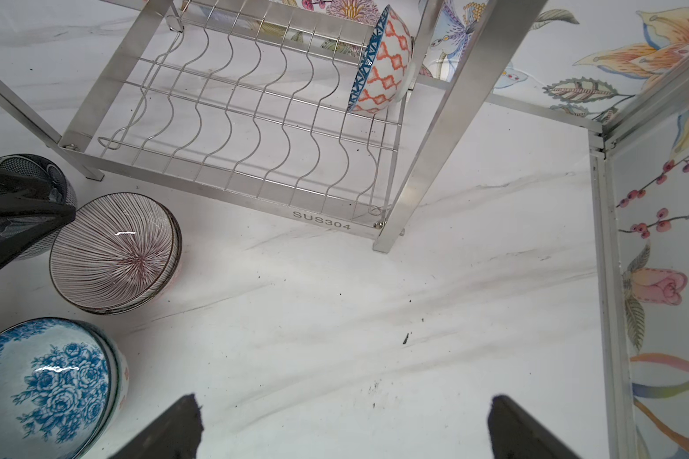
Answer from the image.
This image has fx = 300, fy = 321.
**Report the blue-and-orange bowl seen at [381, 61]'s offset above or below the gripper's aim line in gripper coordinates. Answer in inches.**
up 4.2

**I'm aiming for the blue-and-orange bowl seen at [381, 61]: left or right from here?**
right

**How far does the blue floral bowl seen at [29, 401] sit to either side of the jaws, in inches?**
left 11.3

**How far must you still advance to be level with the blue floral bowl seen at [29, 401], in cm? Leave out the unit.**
12.4

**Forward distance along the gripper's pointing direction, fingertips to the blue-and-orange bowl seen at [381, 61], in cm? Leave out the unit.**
30.7

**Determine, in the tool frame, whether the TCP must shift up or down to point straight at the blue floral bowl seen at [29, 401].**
down

